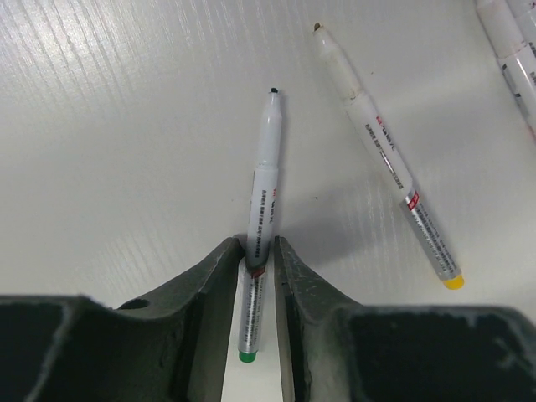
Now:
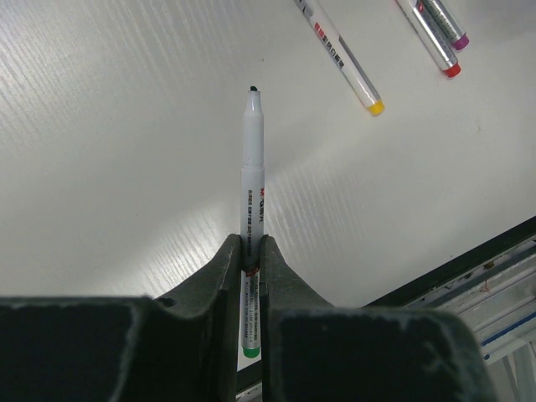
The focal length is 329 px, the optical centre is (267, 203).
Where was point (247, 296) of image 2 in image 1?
moved
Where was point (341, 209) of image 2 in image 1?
hidden
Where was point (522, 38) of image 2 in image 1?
out of view
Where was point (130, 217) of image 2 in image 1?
hidden
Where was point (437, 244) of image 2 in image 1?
out of view
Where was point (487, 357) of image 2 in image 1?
on the gripper
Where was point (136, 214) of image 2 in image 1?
hidden
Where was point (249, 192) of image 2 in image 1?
moved
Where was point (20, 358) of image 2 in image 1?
on the gripper
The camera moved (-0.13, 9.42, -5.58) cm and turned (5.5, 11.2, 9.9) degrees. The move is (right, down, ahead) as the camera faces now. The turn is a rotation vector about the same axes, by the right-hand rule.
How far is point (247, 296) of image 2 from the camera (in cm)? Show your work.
Match in image 1: it moved, so can't triangulate
Depth ≈ 15.3 cm
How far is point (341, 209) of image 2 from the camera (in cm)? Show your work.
Match in image 1: hidden, so can't triangulate
Depth ≈ 23.0 cm
